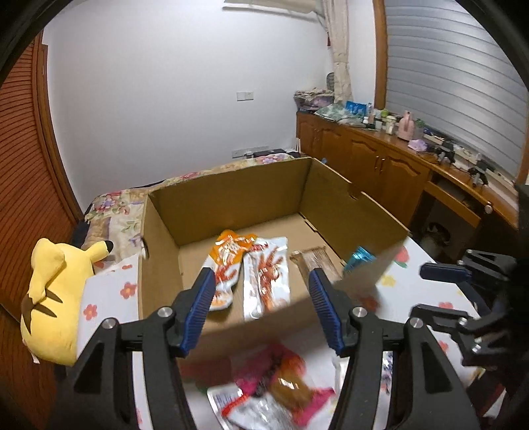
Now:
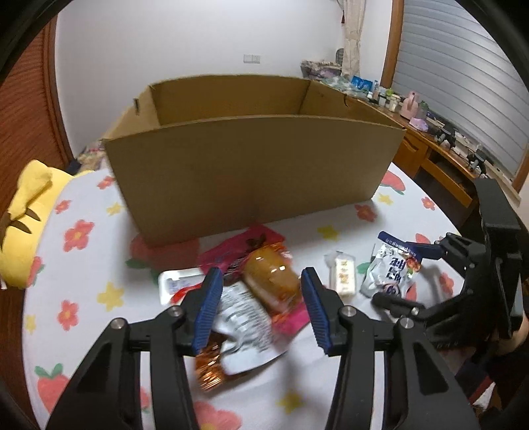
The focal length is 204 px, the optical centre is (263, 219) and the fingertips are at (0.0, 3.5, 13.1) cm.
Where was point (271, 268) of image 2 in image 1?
[291, 388]
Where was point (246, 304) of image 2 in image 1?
[273, 409]
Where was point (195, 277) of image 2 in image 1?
[234, 392]
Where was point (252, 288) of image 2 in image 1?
[277, 398]
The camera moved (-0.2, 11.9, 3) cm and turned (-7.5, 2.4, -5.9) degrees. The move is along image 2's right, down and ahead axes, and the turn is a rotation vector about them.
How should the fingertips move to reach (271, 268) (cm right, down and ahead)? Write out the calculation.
Match in image 1: (291, 388)
Lens distortion: too large to triangulate
Estimated depth ≈ 14.9 cm
Right of the camera = (x - centre x) * depth / focal length = (271 - 263) * 14.9 / 204 = 0.6 cm
Down from the camera = (y - centre y) * depth / focal length = (268 - 219) * 14.9 / 204 = 3.6 cm
Offset = (right, down, depth) - fingertips = (0.6, 3.6, 14.9) - (0.0, 3.5, 13.1) = (0.6, 0.1, 1.8) cm
Would the fingertips close on that exact spot? no
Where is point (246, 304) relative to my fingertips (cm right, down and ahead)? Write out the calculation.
Match in image 1: (273, 409)
Lens distortion: too large to triangulate
Estimated depth ≈ 13.5 cm
Right of the camera ≈ -1.2 cm
Down from the camera ≈ 6.0 cm
Offset = (right, down, depth) - fingertips = (-1.2, 6.0, 13.5) - (0.0, 3.5, 13.1) = (-1.2, 2.5, 0.4) cm
Would the fingertips close on that exact spot? no
